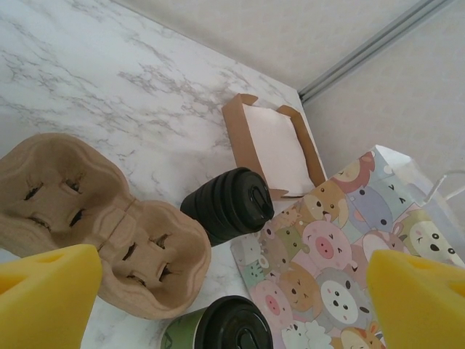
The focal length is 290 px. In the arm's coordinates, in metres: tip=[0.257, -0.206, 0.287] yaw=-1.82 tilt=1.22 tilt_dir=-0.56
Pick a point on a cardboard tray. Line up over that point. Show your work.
Cardboard tray: pixel (245, 156)
Where the gripper would land: (49, 323)
Offset right in the image ≈ 0.224 m
Offset up in the image ≈ 0.293 m
Image right, in the arm's axes = (cos(yaw), sin(yaw)) = (cos(-1.82), sin(-1.82)) = (-0.247, -0.969)
Image up, in the arm's axes = (-sin(yaw), cos(yaw)) = (0.969, -0.247)
Move = offset right · image right + offset up · image up = 0.224 · (-0.247, -0.969) + 0.293 · (0.969, -0.247) = (0.229, -0.289) m
New position = tip + move = (0.257, -0.206) + (0.229, -0.289) = (0.486, -0.495) m
Length of the move = √(0.229² + (-0.289)²) = 0.369 m
Lined up already (within 0.02 m)? 0.369 ≥ 0.02, so no
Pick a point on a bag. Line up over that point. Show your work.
Bag: pixel (302, 267)
Where the gripper would land: (49, 323)
Offset right in the image ≈ 0.240 m
Offset up in the image ≈ 0.075 m
Image right, in the arm's axes = (cos(yaw), sin(yaw)) = (cos(-1.82), sin(-1.82)) = (-0.247, -0.969)
Image up, in the arm's axes = (-sin(yaw), cos(yaw)) = (0.969, -0.247)
Move = offset right · image right + offset up · image up = 0.240 · (-0.247, -0.969) + 0.075 · (0.969, -0.247) = (0.013, -0.251) m
New position = tip + move = (0.257, -0.206) + (0.013, -0.251) = (0.270, -0.457) m
Length of the move = √(0.013² + (-0.251)²) = 0.251 m
Lined up already (within 0.02 m)? 0.251 ≥ 0.02, so no
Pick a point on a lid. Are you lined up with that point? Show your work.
Lid: pixel (233, 323)
Where the gripper would land: (49, 323)
Offset right in the image ≈ 0.127 m
Offset up in the image ≈ 0.002 m
Image right, in the arm's axes = (cos(yaw), sin(yaw)) = (cos(-1.82), sin(-1.82)) = (-0.247, -0.969)
Image up, in the arm's axes = (-sin(yaw), cos(yaw)) = (0.969, -0.247)
Move = offset right · image right + offset up · image up = 0.127 · (-0.247, -0.969) + 0.002 · (0.969, -0.247) = (-0.029, -0.124) m
New position = tip + move = (0.257, -0.206) + (-0.029, -0.124) = (0.228, -0.330) m
Length of the move = √((-0.029)² + (-0.124)²) = 0.127 m
Lined up (within 0.02 m)? 0.127 ≥ 0.02, so no
